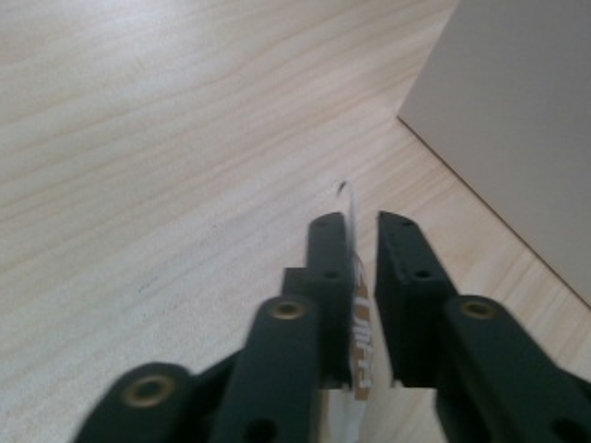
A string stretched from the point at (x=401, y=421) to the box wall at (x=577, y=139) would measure 10.6 centimeters.
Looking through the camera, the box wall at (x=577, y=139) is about 12.1 centimeters away.
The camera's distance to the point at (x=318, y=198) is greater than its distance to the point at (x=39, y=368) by 4.0 centimeters.
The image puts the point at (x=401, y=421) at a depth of 12.6 centimeters.
